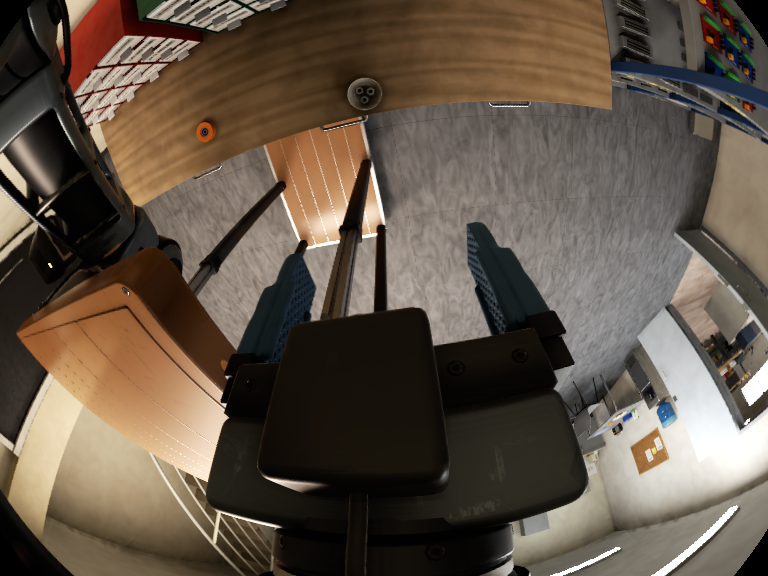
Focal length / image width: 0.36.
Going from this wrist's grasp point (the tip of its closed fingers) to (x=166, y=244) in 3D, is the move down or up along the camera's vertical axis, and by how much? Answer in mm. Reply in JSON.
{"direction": "up", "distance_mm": 46}

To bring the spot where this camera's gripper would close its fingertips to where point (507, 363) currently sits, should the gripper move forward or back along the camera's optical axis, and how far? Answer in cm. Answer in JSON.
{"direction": "back", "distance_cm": 9.3}

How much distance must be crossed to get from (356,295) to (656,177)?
9.369 feet

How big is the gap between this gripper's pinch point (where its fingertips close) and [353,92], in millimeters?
609

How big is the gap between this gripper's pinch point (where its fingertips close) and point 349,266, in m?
0.43

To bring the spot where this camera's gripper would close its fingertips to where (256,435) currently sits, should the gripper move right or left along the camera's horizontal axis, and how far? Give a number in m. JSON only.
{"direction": "left", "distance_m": 0.035}

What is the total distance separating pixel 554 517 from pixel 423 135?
6567mm

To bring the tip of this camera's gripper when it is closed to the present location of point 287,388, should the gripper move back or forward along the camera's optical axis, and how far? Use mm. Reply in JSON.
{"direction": "back", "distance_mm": 111}

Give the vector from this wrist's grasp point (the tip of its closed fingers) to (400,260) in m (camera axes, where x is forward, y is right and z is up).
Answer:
(1.797, 0.117, 0.180)

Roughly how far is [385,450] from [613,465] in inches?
258.10

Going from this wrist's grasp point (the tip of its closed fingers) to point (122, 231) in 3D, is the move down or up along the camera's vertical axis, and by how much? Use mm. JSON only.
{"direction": "up", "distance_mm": 44}

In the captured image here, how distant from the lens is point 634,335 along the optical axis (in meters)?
2.69

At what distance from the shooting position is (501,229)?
1.78 metres

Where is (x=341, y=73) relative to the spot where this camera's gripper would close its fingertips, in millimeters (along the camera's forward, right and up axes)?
(365, -106, 510)

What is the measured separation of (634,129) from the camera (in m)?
1.16

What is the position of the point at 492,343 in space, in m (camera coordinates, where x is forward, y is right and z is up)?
(0.070, 0.030, -0.015)

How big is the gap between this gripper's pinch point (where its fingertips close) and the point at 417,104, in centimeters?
61.6

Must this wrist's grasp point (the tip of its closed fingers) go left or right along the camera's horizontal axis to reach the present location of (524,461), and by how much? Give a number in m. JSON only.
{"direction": "right", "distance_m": 0.028}

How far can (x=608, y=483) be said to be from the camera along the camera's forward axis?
3.21 meters

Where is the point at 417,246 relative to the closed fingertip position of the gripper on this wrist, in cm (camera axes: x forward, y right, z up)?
(172.3, 23.2, 27.1)
